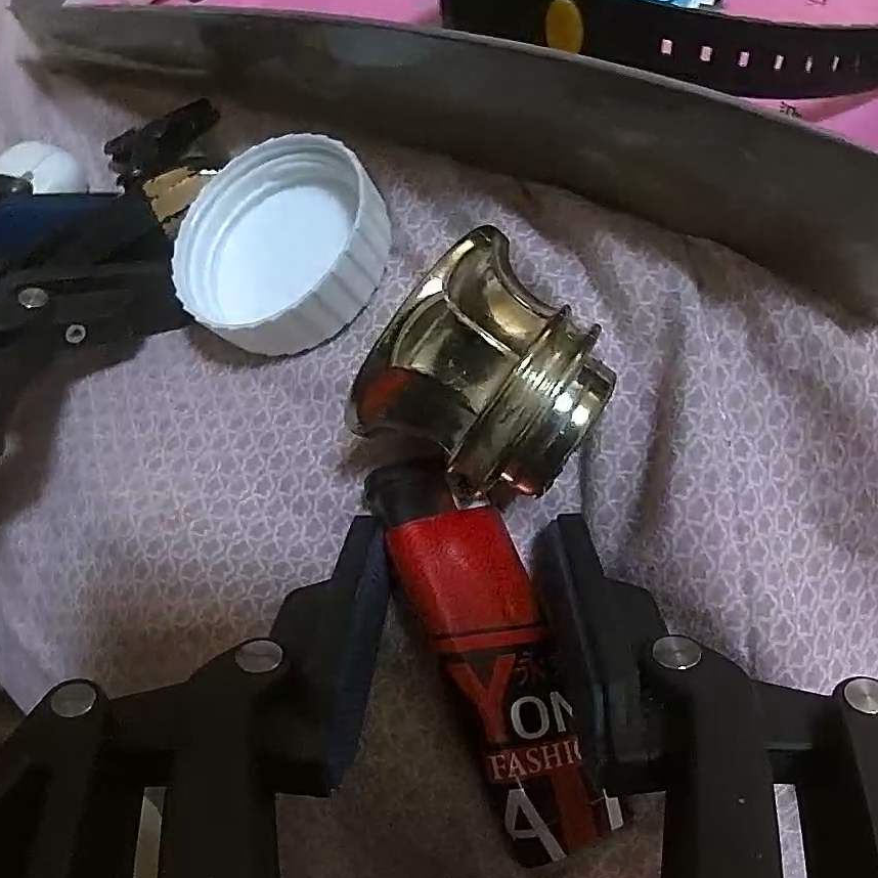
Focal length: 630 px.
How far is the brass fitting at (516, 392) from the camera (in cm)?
9.8
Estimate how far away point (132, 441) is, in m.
0.125
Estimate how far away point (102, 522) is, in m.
0.117
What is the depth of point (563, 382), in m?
0.095
